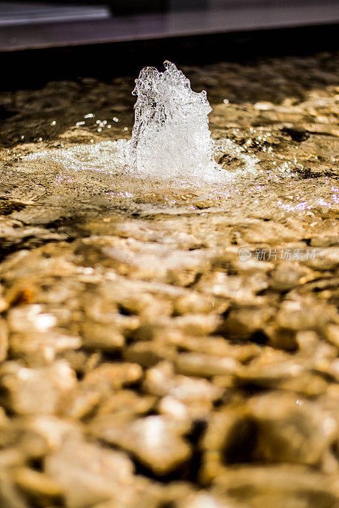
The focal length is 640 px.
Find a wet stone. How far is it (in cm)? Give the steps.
Position in the image: (147, 440)
Edge pixels: (91, 423), (189, 454)
Span in pixels = sqrt((189 - 91)**2 + (454 - 423)**2) = 103 px
Real span ~ 6.4 cm
Depth = focal length * real span / span in pixels = 640 * 6.4 / 103 = 39.8 cm
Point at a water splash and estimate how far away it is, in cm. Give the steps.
Position in the image: (158, 139)
Edge pixels: (24, 156), (255, 158)
Span in pixels = sqrt((255 - 24)**2 + (158 - 156)**2) = 231 px
Real span ~ 28.1 cm
Depth = focal length * real span / span in pixels = 640 * 28.1 / 231 = 77.9 cm
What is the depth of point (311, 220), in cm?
61.0
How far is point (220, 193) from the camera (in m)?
0.670
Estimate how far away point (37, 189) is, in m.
0.669
